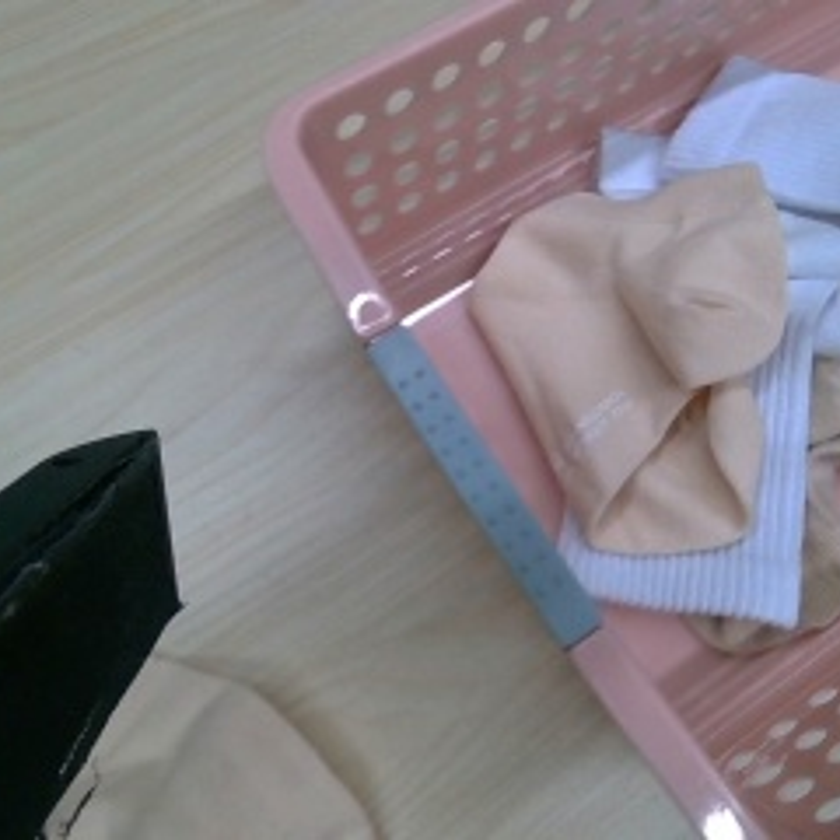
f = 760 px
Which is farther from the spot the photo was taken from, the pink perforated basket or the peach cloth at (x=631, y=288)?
The peach cloth.
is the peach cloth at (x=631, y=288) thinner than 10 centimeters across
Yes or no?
Yes.
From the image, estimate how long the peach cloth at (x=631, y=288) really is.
11.3 centimeters.
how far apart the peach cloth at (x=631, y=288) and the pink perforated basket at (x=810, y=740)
13.5 centimeters.
